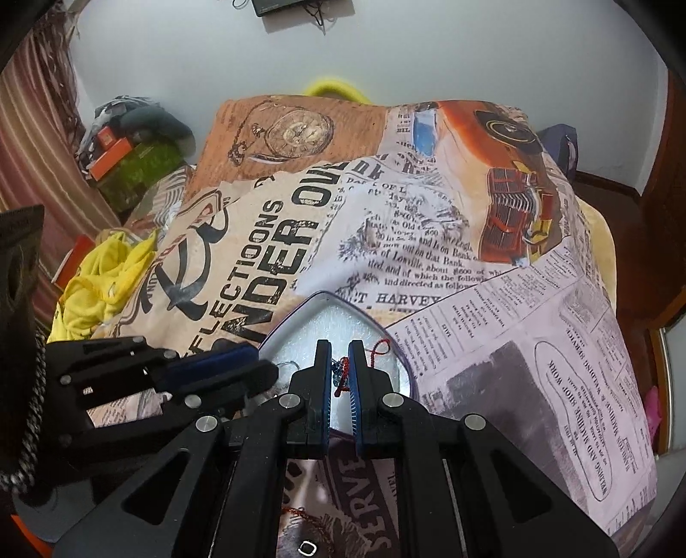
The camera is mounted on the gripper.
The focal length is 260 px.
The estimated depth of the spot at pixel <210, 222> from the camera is 11 inches.
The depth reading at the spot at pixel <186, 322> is 9 inches.
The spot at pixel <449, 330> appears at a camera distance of 7 inches.
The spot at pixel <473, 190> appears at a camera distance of 11 inches.
